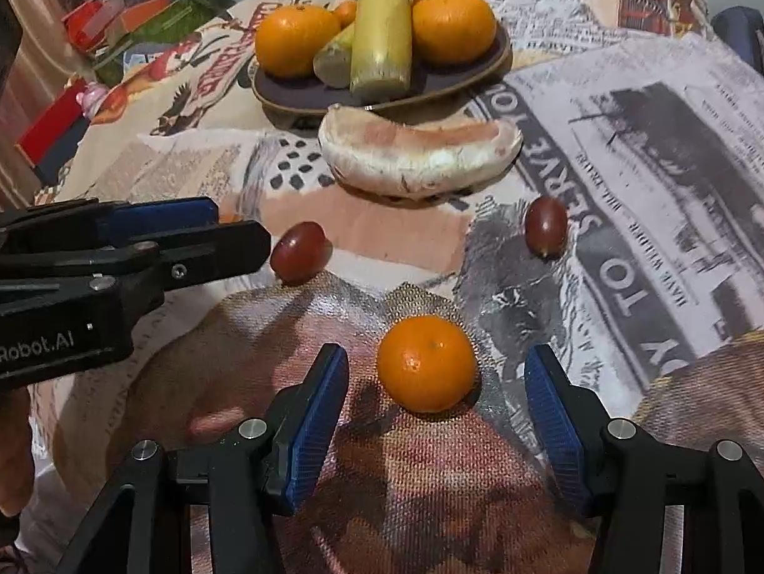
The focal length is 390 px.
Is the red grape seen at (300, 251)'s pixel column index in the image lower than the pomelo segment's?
Yes
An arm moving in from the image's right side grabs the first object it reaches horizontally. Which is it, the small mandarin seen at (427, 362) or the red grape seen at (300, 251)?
The small mandarin
